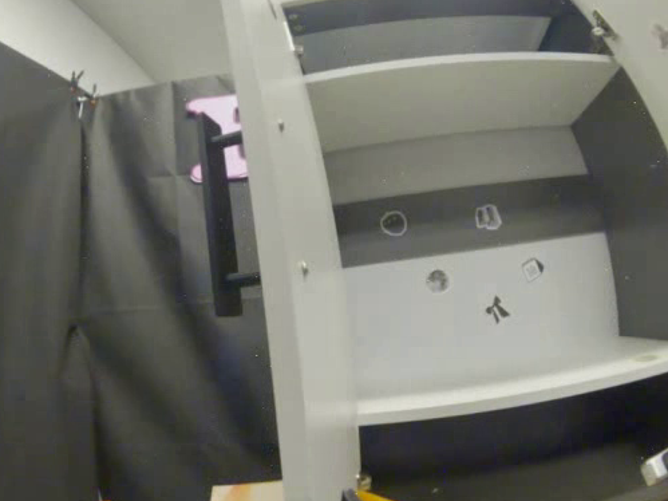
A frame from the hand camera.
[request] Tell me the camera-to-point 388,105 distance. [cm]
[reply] 63.3
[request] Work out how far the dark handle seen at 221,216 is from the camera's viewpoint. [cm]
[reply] 26.3
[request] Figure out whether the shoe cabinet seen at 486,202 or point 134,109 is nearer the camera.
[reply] shoe cabinet seen at 486,202
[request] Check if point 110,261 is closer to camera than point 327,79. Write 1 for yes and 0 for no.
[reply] 0
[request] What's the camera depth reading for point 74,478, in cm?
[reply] 77.2
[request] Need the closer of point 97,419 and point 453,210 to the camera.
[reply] point 453,210
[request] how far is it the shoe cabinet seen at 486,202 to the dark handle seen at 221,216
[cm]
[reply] 58.6
